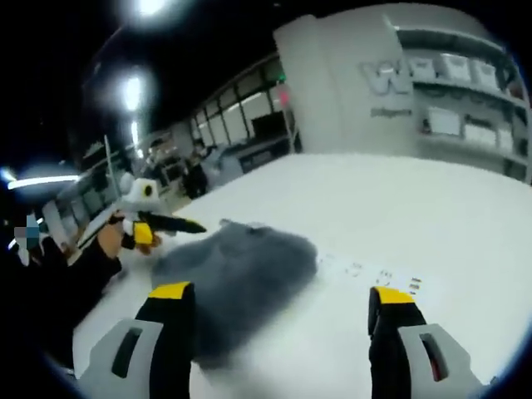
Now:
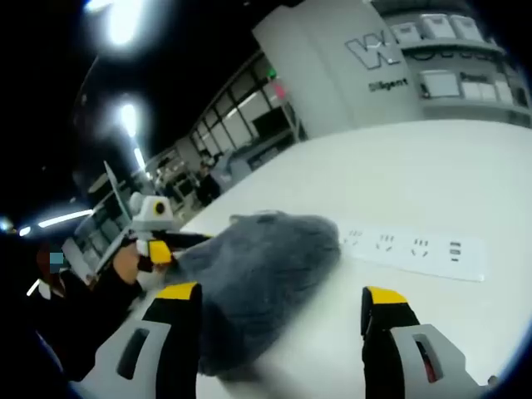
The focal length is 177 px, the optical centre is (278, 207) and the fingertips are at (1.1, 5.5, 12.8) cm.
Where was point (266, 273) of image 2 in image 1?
[252, 280]
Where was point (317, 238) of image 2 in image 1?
[298, 256]
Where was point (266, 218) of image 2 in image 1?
[256, 230]
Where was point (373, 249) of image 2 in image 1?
[343, 273]
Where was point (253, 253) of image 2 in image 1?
[241, 261]
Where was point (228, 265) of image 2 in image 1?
[217, 268]
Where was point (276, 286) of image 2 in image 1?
[259, 293]
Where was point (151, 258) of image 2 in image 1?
[135, 237]
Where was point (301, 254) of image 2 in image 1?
[283, 269]
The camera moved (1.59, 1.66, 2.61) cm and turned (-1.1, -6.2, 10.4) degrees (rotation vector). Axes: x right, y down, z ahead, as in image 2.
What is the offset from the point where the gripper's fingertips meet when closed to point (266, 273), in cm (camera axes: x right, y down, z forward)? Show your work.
In image 1: (252, 280)
Lens distortion: small
With the camera's turn undone = (252, 280) rotated by (1.1, 6.2, -10.4) degrees = (284, 277)
Shift in x = 284 - 266 = 18 px
Pixels from centre = 284 - 278 = 6 px
Depth = (focal length · move right - pixels from centre · move ahead) / shift = (177 · 1.59 - 6 · 2.61) / 18 = (281.43 - 15.66) / 18 = 265.77 / 18 = 14.8 cm
Right of the camera ≈ -1.1 cm
Down from the camera ≈ 5.8 cm
Offset = (right, down, depth) - fingertips = (-1.1, 5.8, 14.8) - (1.1, 5.5, 12.8) = (-2.2, 0.3, 2.0) cm
Between the fingers? no
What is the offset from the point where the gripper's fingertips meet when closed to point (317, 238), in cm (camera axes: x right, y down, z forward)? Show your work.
In image 1: (298, 256)
Lens distortion: too large to triangulate
Depth ≈ 16.3 cm
Right of the camera = (x - centre x) · depth / focal length = (317 - 278) · 16.3 / 177 = 3.6 cm
Down from the camera = (y - centre y) · depth / focal length = (238 - 207) · 16.3 / 177 = 2.9 cm
Offset = (right, down, depth) - fingertips = (3.6, 2.9, 16.3) - (1.1, 5.5, 12.8) = (2.5, -2.6, 3.5) cm
Between the fingers? no
